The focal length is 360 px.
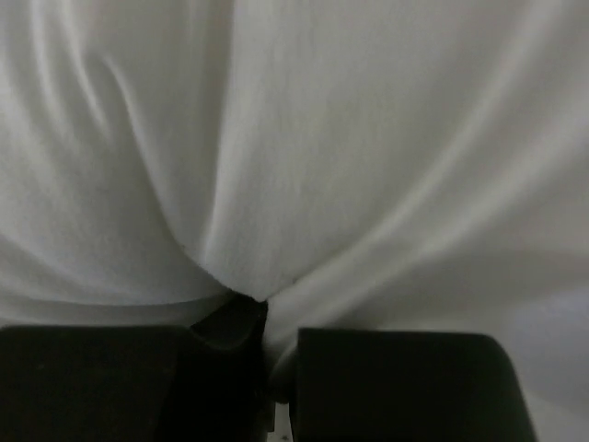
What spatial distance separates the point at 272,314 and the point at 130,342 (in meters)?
0.06

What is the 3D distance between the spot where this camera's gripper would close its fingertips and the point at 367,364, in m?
0.12

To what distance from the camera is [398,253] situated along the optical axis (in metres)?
0.11

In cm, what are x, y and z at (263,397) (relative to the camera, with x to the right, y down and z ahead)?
(-0.7, 3.4, 6.8)

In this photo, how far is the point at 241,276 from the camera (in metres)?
0.10

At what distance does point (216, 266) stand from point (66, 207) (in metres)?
0.04

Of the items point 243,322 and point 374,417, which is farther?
point 243,322

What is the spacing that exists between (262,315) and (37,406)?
0.06 metres

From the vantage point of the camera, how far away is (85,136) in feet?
0.33

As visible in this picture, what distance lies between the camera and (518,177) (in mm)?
110

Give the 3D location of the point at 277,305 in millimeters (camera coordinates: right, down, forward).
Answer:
(-7, 22, 93)

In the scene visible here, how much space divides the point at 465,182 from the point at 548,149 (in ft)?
0.09

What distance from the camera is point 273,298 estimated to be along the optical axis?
96 mm

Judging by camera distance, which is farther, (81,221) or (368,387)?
(81,221)

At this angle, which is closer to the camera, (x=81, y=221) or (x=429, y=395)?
(x=429, y=395)

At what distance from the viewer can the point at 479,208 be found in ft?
0.36

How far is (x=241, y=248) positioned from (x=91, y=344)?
0.228 ft

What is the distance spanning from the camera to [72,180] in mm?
101

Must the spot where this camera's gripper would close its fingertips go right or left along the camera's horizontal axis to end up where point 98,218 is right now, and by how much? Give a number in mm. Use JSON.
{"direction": "left", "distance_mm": 52}

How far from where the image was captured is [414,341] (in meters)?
0.03

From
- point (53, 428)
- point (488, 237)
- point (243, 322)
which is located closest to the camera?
point (53, 428)

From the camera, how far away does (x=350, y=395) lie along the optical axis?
0.098 feet

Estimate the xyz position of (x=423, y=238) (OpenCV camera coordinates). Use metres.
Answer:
(0.036, 0.006, 0.108)

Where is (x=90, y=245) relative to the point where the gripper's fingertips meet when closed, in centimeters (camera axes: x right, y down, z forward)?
(-5.5, -1.1, -4.7)

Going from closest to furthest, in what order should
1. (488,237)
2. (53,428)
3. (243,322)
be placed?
(53,428)
(243,322)
(488,237)

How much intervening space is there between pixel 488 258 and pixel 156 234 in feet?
0.34
